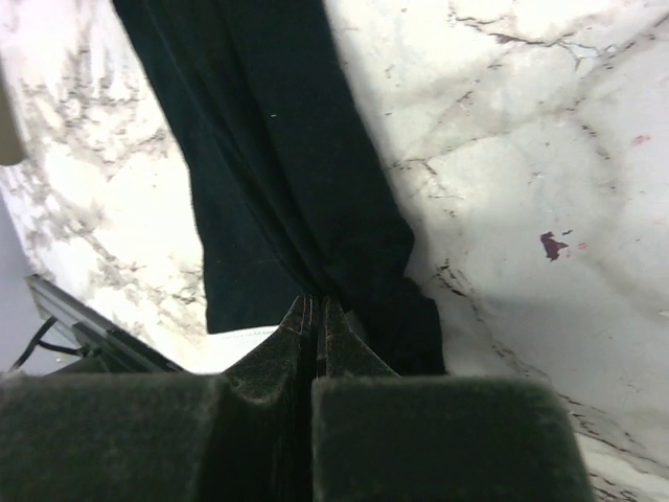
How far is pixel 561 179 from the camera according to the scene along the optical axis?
101 millimetres

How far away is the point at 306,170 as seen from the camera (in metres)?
0.148

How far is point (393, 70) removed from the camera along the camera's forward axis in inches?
4.71

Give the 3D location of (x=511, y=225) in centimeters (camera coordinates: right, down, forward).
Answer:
(4.8, -0.8, 11.3)

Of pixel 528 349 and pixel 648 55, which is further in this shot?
pixel 528 349

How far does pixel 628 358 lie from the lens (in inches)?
4.10

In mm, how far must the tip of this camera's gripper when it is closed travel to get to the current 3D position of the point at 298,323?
36

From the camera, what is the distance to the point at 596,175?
0.095 m

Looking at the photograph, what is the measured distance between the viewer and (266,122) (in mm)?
152

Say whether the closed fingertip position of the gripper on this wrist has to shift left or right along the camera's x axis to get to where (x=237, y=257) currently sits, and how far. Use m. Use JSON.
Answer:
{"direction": "left", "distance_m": 0.043}

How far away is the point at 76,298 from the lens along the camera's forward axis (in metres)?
0.453

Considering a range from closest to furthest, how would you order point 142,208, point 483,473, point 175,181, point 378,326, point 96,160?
point 483,473
point 378,326
point 175,181
point 142,208
point 96,160

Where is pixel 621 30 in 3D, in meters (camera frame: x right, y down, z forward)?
(0.059, -0.046, 0.084)

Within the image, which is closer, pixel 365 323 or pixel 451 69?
pixel 451 69

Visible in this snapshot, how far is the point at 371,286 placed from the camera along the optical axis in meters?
0.146

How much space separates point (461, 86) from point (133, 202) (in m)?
0.232

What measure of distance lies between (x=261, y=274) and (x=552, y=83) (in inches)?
5.55

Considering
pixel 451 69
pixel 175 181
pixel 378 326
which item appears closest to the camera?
pixel 451 69

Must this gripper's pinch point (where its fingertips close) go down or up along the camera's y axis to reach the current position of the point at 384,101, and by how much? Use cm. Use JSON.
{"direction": "up", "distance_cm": 6.6}

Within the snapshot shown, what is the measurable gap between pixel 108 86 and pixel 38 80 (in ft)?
0.389

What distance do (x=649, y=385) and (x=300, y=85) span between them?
135 millimetres

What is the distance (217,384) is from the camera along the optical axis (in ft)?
0.126

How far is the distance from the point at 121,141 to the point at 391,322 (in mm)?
205

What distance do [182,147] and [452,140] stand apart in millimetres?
136

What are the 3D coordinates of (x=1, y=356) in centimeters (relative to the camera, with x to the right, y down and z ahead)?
(-49.7, 15.1, 59.9)

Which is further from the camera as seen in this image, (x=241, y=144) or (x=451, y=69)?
(x=241, y=144)

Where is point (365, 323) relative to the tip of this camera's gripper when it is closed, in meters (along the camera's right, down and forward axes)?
(0.016, 0.006, 0.003)
